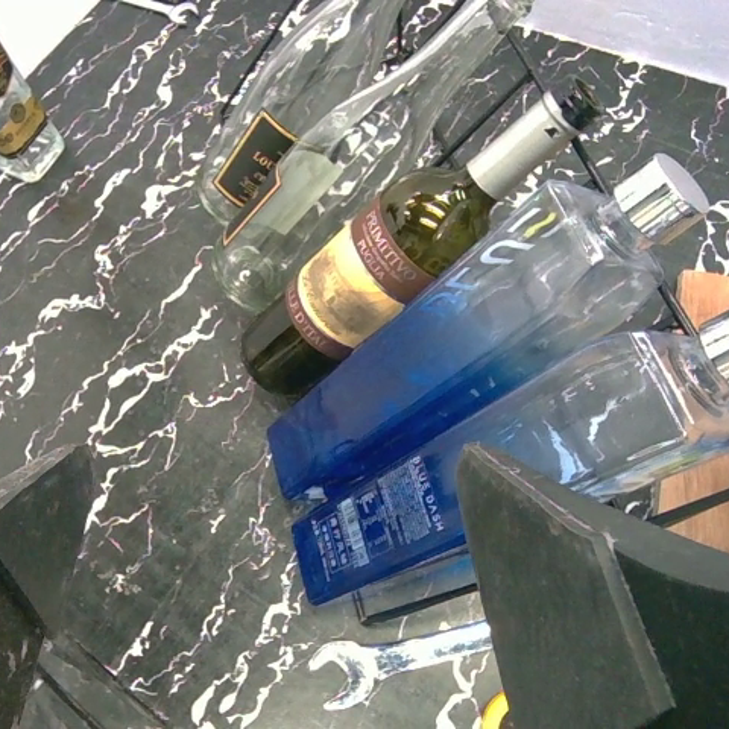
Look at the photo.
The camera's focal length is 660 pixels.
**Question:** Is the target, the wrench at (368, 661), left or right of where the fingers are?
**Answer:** right

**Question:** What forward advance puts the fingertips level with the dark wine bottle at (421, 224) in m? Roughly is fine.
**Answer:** ~0.24 metres

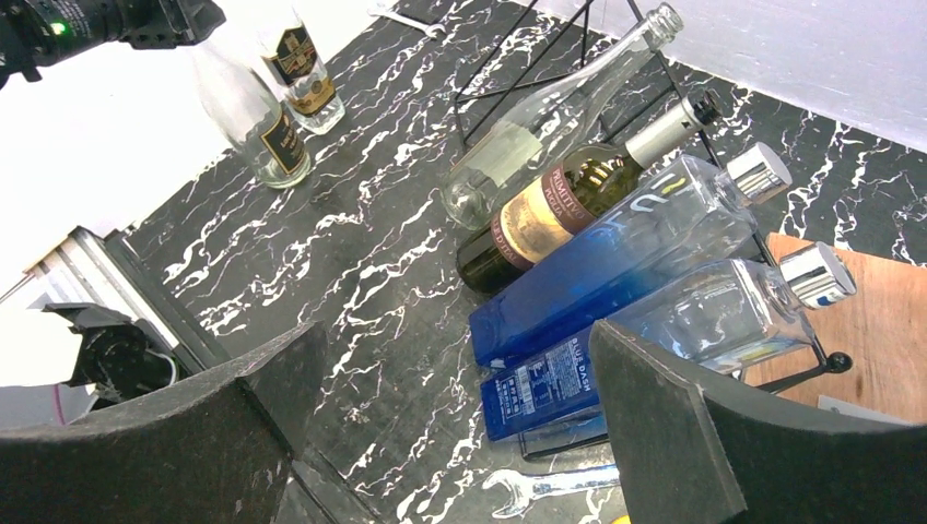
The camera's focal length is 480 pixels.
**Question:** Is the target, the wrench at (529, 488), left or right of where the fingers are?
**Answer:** right

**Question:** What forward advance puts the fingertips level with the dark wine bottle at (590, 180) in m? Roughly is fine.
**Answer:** ~0.24 metres

